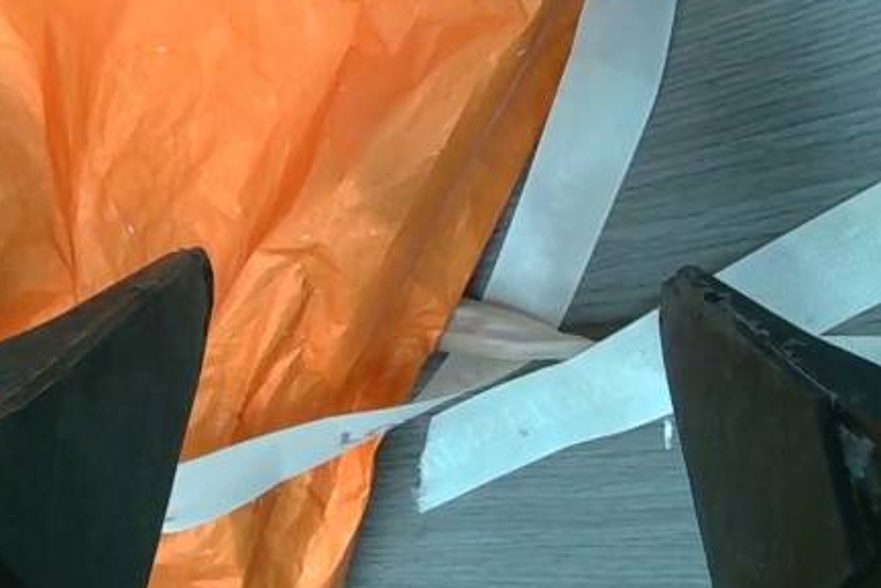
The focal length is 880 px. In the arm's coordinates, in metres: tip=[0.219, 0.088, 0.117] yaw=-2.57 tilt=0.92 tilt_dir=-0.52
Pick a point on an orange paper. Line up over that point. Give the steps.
Orange paper: pixel (224, 62)
Going straight down, the gripper lands at: (637, 207)
Gap right in the picture ~ -0.094 m
Gap up in the picture ~ 0.038 m
Picture right, in the arm's axes = (cos(yaw), sin(yaw)) = (cos(-2.57), sin(-2.57)) = (-0.841, -0.541)
Picture up, in the arm's axes = (-sin(yaw), cos(yaw)) = (0.541, -0.841)
Move = gap right * picture right + gap up * picture up = -0.094 * (-0.841, -0.541) + 0.038 * (0.541, -0.841) = (0.100, 0.019) m
Goal = tip + move = (0.219, 0.088) + (0.100, 0.019) = (0.319, 0.107) m
Length of the move = sqrt(0.100**2 + 0.019**2) = 0.102 m
Lined up before moving (within 0.02 m)? 0.102 >= 0.02, so no
